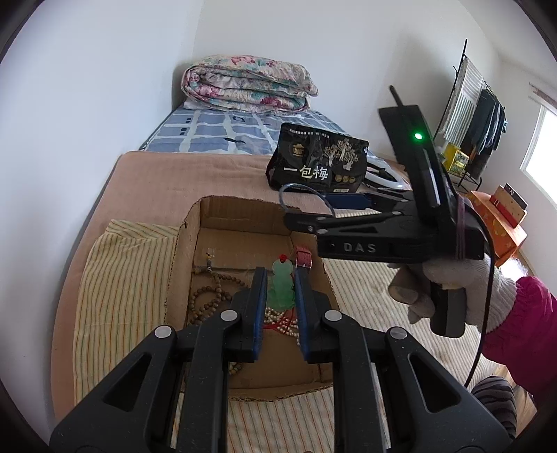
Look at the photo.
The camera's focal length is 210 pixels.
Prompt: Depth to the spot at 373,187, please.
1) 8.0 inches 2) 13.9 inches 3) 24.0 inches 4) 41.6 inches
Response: 3) 24.0 inches

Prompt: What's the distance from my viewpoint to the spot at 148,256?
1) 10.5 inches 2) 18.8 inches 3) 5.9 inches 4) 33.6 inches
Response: 1) 10.5 inches

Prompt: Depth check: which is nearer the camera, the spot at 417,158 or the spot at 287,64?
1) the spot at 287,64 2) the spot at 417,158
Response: 2) the spot at 417,158

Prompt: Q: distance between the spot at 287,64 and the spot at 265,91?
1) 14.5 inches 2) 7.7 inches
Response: 2) 7.7 inches

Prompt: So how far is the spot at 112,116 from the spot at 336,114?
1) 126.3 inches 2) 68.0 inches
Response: 2) 68.0 inches

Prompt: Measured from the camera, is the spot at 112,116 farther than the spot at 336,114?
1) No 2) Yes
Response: 1) No

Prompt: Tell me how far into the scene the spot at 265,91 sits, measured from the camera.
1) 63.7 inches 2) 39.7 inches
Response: 2) 39.7 inches

